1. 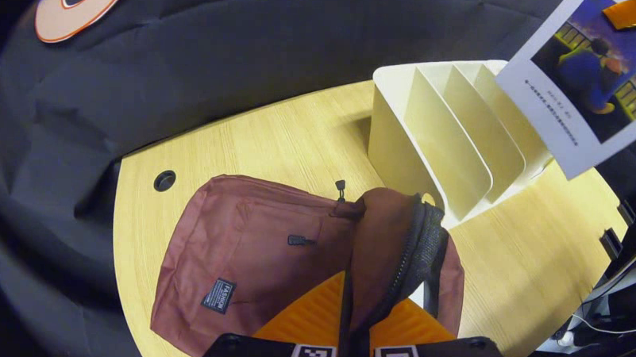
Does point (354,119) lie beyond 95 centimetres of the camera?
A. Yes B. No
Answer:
B
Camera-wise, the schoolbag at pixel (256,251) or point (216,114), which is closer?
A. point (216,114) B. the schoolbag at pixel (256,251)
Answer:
B
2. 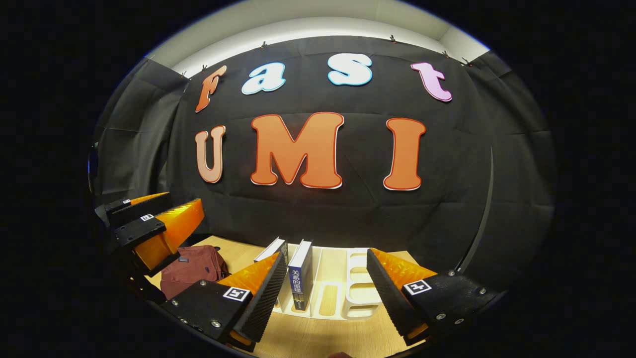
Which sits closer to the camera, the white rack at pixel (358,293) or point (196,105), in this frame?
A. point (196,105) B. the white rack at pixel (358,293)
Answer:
B
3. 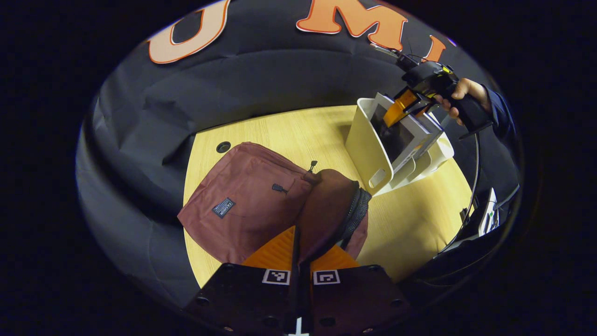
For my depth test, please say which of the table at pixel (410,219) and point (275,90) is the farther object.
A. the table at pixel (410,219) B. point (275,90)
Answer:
B
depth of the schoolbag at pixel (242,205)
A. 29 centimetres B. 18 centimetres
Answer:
A
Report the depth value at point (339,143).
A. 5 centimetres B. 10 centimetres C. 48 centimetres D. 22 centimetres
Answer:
C
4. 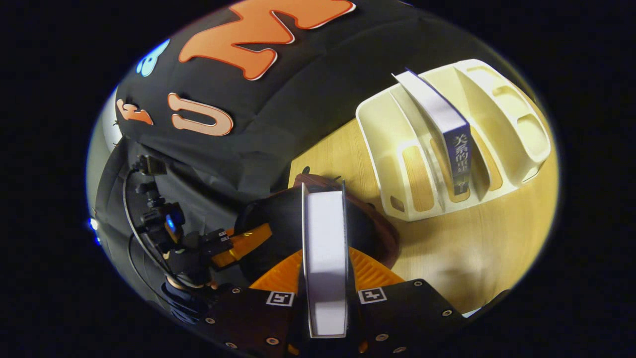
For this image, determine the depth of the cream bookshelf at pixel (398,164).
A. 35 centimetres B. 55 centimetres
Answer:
A
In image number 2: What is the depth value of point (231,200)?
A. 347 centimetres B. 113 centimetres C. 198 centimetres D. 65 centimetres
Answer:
D
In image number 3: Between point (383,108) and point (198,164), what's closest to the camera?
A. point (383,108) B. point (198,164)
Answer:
A
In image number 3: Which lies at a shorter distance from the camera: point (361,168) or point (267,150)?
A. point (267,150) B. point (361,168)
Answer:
A
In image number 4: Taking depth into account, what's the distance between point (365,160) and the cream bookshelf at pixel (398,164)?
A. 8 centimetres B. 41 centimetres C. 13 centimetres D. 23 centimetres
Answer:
C
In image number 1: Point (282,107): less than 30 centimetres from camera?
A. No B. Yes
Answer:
A
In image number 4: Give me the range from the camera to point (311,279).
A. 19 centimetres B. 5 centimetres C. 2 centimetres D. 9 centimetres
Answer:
D
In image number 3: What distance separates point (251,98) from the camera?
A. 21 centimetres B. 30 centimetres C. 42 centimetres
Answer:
C
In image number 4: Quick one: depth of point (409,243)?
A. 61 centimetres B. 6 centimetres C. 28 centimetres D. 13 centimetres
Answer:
C
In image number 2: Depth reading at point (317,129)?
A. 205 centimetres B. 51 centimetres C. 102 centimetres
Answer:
B
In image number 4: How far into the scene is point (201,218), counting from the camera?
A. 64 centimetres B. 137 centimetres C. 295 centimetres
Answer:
A
